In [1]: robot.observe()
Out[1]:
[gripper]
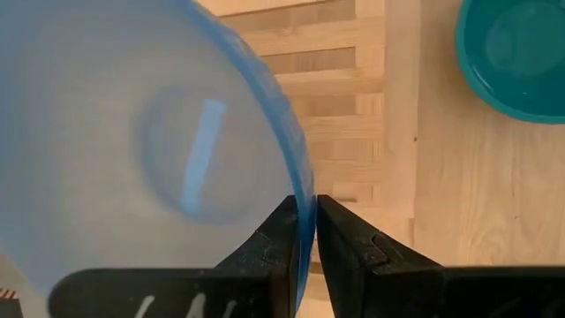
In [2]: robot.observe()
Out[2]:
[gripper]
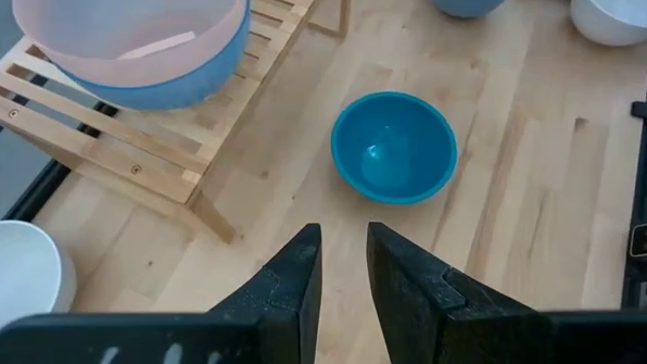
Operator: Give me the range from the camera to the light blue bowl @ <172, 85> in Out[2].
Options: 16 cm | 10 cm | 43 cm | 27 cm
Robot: 27 cm
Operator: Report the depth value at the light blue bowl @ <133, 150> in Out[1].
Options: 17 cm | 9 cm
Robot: 17 cm
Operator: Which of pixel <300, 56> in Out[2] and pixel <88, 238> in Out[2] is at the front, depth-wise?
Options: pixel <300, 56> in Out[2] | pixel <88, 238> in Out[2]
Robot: pixel <88, 238> in Out[2]
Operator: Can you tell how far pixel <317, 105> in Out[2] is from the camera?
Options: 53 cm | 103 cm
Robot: 53 cm
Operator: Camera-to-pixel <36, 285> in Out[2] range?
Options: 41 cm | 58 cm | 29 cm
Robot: 41 cm
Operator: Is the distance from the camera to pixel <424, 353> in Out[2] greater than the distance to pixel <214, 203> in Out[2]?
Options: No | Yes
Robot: No
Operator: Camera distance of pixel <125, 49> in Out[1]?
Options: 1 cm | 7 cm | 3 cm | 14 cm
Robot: 14 cm
